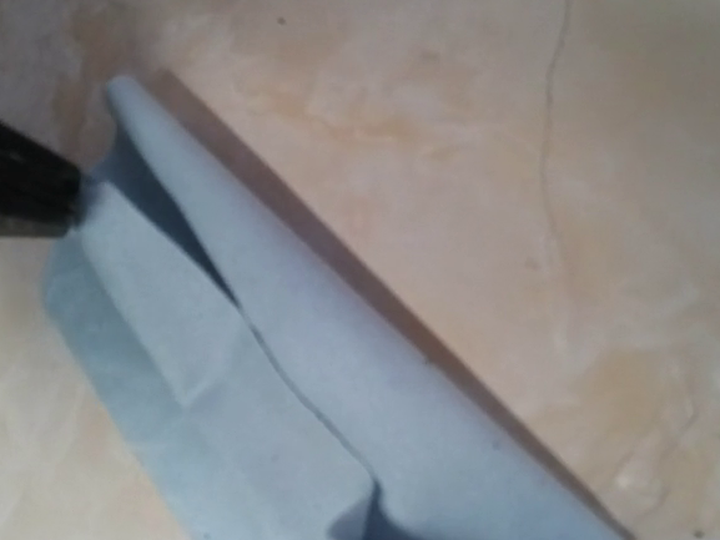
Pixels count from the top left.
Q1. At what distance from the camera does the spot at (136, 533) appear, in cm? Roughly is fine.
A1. The range from the camera to the spot at (136, 533) is 13 centimeters.

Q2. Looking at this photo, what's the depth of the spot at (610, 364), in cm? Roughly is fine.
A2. The estimated depth of the spot at (610, 364) from the camera is 10 centimeters.

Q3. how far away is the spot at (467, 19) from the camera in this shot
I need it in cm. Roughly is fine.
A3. The camera is separated from the spot at (467, 19) by 12 centimeters.

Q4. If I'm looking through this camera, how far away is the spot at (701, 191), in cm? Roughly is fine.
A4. Relative to the camera, the spot at (701, 191) sits at a depth of 10 centimeters.

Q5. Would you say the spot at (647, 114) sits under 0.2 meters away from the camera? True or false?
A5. true

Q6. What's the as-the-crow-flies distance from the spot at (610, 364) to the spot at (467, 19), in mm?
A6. The 3D distance between the spot at (610, 364) and the spot at (467, 19) comes to 72 millimeters.

